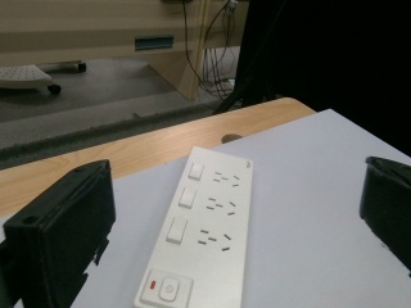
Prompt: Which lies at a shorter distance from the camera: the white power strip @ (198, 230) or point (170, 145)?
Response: The white power strip @ (198, 230) is the nearer one.

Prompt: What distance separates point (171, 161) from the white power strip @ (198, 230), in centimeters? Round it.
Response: It comes to 13 centimeters.

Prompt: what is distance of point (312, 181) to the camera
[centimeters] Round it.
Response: About 40 centimeters.

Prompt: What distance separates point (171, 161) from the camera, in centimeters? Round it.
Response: I'd estimate 38 centimeters.

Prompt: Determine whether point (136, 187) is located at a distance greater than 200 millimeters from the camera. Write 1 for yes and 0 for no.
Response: 1

